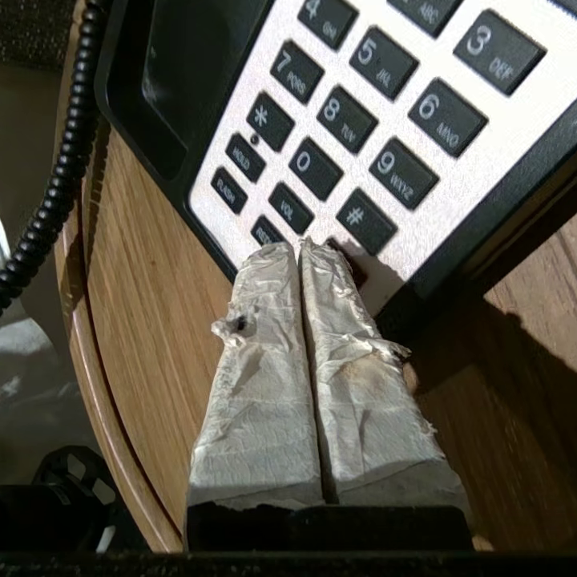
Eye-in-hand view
Pulling the keypad at (x=496, y=50) toward the side edge of the photo it's farthest from: left or right? Answer in JSON.
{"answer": "left"}
Counting pixel columns from the left edge, does the keypad at (x=496, y=50) come after the middle column? Answer in JSON.
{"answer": "yes"}
